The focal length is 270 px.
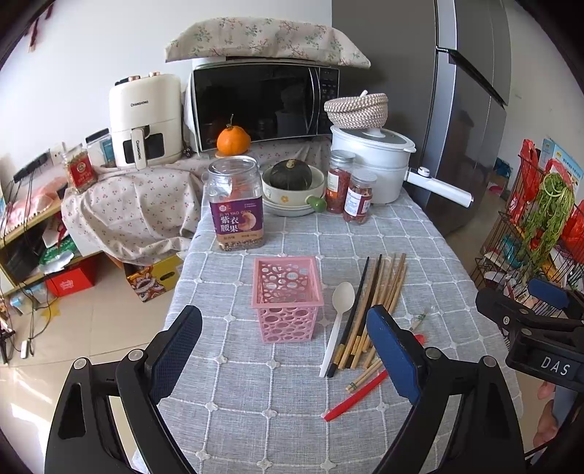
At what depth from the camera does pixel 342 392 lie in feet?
0.777

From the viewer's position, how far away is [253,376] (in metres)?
0.256

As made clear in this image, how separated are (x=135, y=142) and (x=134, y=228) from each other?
0.261m

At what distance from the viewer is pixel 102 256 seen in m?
0.847

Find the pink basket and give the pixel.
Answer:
(287,297)

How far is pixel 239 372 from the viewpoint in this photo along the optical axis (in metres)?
0.260

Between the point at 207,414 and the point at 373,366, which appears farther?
the point at 373,366

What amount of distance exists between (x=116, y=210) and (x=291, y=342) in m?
0.610

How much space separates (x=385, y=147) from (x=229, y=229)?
15.34 inches

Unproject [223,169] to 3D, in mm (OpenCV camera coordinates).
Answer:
(-107, -133, 363)

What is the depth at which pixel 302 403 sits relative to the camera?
228 millimetres

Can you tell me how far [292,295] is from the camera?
0.326m

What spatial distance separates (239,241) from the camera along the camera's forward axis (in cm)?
42.5

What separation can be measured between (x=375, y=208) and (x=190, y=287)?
0.482 m

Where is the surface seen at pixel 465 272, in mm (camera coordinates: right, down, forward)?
(403, 59, 382)

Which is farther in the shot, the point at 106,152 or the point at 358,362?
the point at 106,152

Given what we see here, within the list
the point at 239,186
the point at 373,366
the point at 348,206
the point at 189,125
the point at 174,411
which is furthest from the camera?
the point at 189,125

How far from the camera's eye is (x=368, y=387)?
0.234 m
